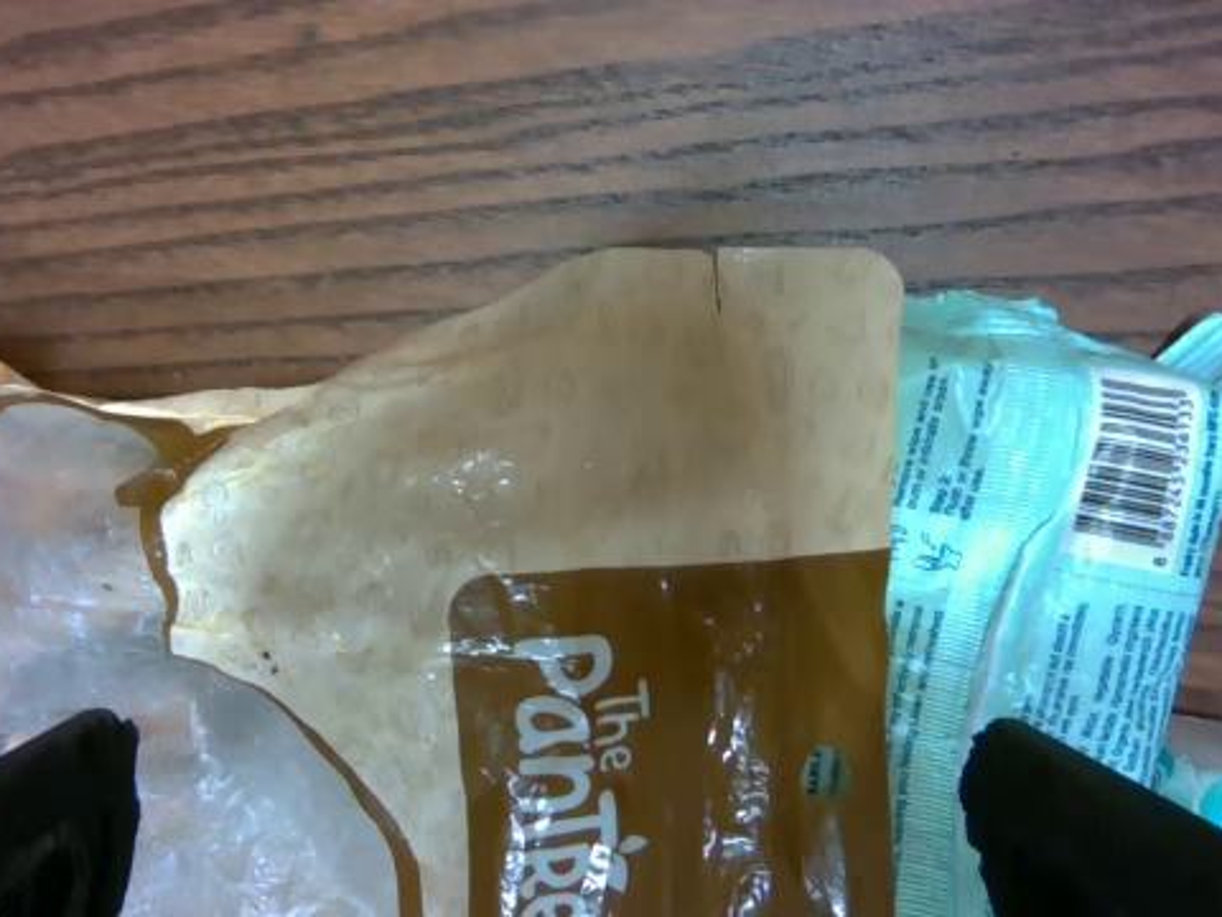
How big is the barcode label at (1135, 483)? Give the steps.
True span ≈ 2.8 cm
Edges: (1124, 563), (1151, 376)
Span in pixels = √((1151 − 1124)² + (563 − 376)²) = 189 px
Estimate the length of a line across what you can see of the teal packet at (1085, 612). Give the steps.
True span ≈ 4.4 cm
Edges: (888, 602), (1196, 618)
Span in pixels = √((1196 − 888)² + (618 − 602)²) = 308 px
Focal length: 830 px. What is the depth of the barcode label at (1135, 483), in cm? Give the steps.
Depth = focal length × true span ÷ span in pixels = 830 × 2.8 ÷ 189 = 12.3 cm
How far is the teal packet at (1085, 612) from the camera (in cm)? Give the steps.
Depth = focal length × true span ÷ span in pixels = 830 × 4.4 ÷ 308 = 11.9 cm
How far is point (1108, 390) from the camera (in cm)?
12.1
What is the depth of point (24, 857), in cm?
7.6
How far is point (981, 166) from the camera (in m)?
0.14
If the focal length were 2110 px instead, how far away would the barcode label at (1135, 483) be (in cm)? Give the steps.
Depth = focal length × true span ÷ span in pixels = 2110 × 2.8 ÷ 189 = 31.3 cm
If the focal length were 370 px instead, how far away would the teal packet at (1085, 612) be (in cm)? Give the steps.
Depth = focal length × true span ÷ span in pixels = 370 × 4.4 ÷ 308 = 5.3 cm
